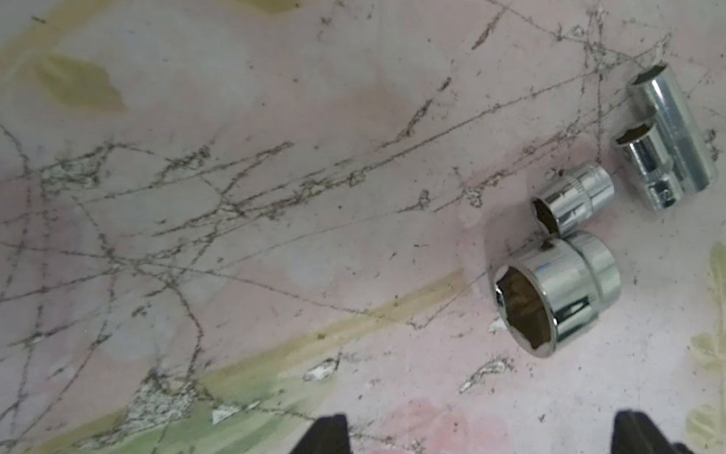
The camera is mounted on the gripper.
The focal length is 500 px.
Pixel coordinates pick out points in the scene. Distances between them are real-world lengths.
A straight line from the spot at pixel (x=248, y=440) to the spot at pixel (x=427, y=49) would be 0.123 m long.
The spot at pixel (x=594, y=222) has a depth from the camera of 0.177 m.
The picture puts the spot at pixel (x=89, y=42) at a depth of 0.143 m.
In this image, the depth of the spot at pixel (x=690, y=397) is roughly 0.198 m.
